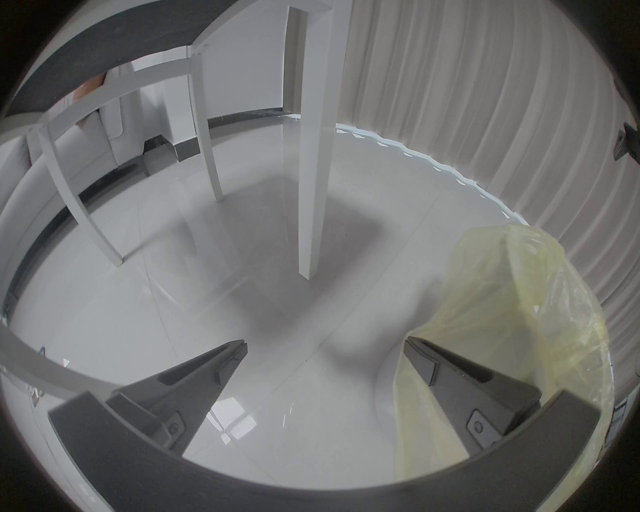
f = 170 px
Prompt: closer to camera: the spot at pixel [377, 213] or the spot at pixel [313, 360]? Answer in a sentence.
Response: Of the two, the spot at pixel [377, 213] and the spot at pixel [313, 360], the one nearest the camera is the spot at pixel [313, 360].

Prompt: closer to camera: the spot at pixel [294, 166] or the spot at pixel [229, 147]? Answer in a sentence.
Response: Of the two, the spot at pixel [294, 166] and the spot at pixel [229, 147], the one nearest the camera is the spot at pixel [294, 166].

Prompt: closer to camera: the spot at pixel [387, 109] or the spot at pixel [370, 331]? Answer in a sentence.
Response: Of the two, the spot at pixel [387, 109] and the spot at pixel [370, 331], the one nearest the camera is the spot at pixel [370, 331].

